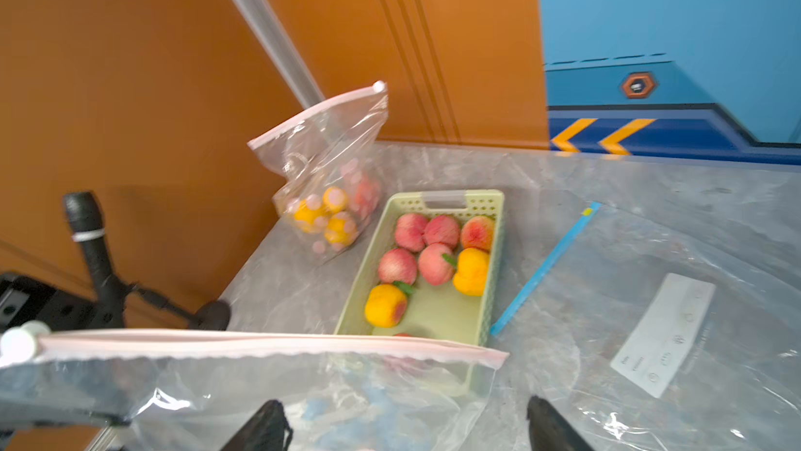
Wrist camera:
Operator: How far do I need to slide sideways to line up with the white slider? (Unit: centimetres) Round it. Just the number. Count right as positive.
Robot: -19
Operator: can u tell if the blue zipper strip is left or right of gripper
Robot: right
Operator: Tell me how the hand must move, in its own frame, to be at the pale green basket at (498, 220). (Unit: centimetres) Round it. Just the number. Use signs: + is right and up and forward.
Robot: [14, -12, 39]
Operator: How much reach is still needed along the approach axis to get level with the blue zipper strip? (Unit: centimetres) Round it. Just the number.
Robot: 36
